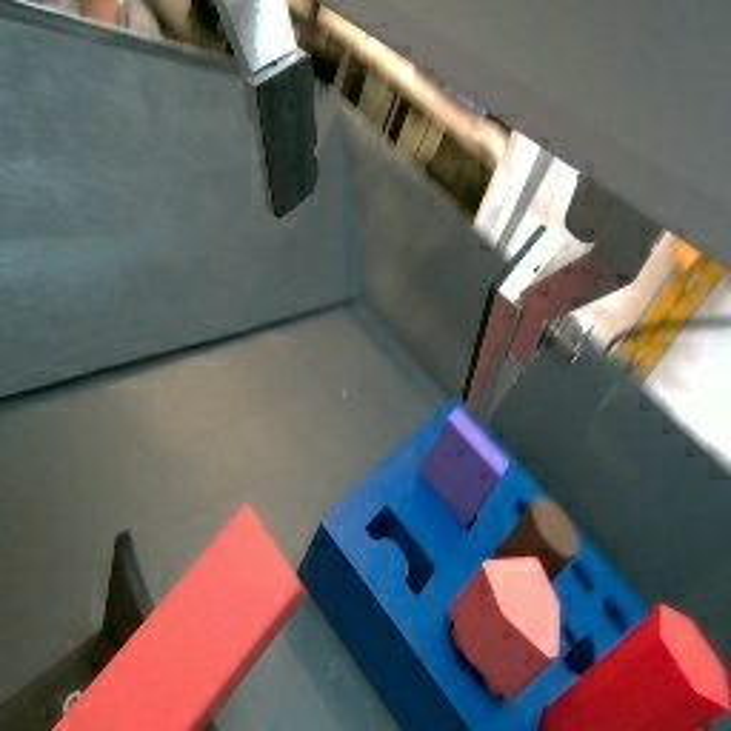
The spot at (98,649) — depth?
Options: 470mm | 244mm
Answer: 244mm
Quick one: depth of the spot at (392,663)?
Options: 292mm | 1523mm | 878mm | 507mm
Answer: 292mm
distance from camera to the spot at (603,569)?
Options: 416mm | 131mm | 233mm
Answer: 416mm
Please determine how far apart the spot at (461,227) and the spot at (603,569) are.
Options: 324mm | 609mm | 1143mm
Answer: 324mm
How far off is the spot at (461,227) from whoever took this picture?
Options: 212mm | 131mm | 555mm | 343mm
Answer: 555mm
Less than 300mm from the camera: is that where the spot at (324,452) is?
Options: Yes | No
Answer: No
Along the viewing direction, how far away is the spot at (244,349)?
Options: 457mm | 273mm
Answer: 457mm
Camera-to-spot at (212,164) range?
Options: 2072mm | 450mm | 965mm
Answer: 450mm
